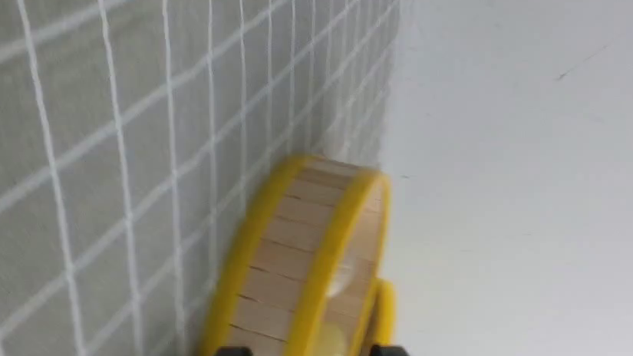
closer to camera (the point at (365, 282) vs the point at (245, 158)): the point at (245, 158)
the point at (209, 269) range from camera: 16.3 in
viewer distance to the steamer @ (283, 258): 15.8 in
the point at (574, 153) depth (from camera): 28.3 in
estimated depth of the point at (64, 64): 8.9 in
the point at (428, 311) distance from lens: 32.7 in
